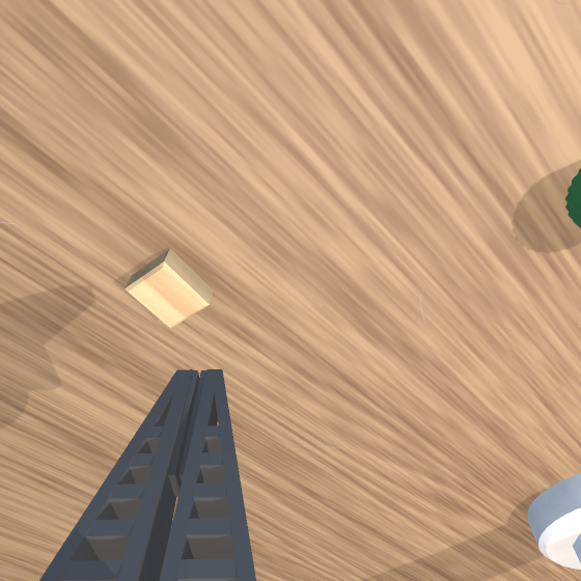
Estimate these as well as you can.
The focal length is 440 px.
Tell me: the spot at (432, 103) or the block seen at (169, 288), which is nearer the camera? The spot at (432, 103)
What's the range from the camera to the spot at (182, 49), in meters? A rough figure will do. 0.13 meters
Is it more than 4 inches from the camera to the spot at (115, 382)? Yes
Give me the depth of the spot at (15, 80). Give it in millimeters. 136 millimeters
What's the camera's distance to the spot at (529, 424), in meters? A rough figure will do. 0.23 meters
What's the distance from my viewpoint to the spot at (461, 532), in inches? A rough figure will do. 12 inches
